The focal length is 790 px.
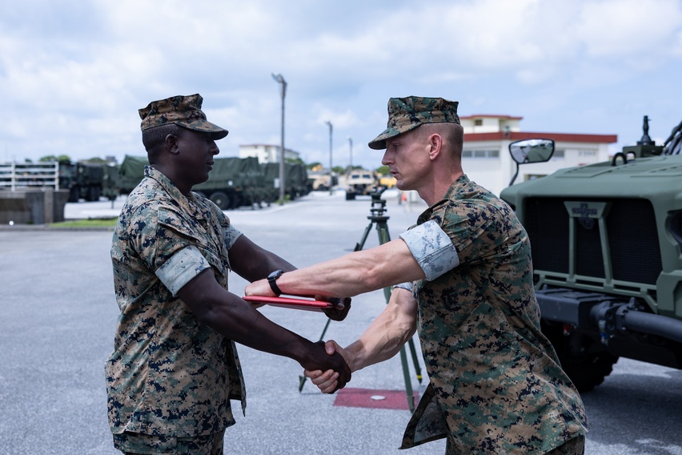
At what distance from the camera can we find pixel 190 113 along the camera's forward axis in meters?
2.75

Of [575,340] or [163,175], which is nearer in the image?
[163,175]

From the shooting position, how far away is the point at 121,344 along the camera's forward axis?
267cm

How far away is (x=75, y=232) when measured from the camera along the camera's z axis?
2143 cm

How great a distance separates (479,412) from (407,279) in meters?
0.50

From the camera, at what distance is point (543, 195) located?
18.1 ft

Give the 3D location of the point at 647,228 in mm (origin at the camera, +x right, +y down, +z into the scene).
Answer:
(1875, 7, 4850)

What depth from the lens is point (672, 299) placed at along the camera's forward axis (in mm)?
4528

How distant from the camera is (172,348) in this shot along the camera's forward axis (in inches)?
102

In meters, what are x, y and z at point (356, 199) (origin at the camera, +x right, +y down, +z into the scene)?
(0.97, -1.72, 48.94)

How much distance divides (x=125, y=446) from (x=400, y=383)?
3976 millimetres

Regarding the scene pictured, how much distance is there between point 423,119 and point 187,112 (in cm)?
83

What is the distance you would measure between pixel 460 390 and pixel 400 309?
0.49 m

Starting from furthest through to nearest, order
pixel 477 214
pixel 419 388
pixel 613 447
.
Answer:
pixel 419 388, pixel 613 447, pixel 477 214

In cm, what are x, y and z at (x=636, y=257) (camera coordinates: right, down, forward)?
(183, 19, 491)

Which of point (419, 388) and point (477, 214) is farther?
point (419, 388)

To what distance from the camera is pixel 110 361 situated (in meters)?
2.69

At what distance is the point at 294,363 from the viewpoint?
7121 mm

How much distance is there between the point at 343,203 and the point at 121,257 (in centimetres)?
4077

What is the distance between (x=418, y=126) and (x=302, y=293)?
660 millimetres

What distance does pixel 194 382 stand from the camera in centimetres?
262

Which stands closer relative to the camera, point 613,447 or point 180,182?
point 180,182

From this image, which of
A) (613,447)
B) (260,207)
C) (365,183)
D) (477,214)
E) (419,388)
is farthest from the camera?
(365,183)
